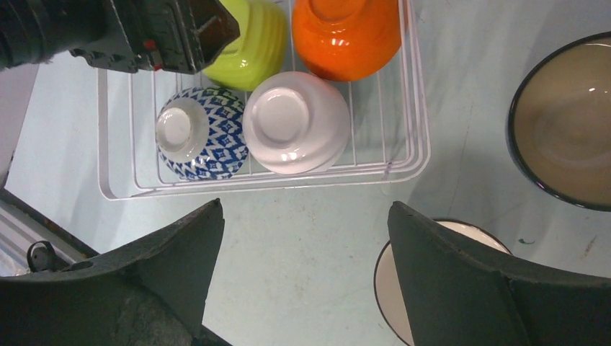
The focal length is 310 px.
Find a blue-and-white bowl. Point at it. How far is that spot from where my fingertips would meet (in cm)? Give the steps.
Where the fingertips would meet: pixel (304, 208), depth ≈ 14.9 cm
Blue-and-white bowl: pixel (202, 151), depth ≈ 32.0 cm
Ahead = object depth - fingertip depth = 32.0 - 14.9 = 17.1 cm
Right of the fingertips ≈ -10.7 cm
Down from the fingertips ≈ -4.0 cm
Straight-line distance = √(ahead² + right² + down²) = √(17.1² + (-10.7)² + (-4.0)²) = 20.6 cm
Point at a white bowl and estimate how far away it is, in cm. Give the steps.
Location: (295, 112)
Opposite edges: (243, 123), (349, 123)
Apparent size = 349 - 243 = 106 px
Physical size ≈ 10.2 cm
Depth = focal length × physical size / apparent size = 310 × 10.2 / 106 = 29.8 cm
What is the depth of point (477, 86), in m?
0.298
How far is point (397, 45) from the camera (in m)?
0.290
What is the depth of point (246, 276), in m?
0.376
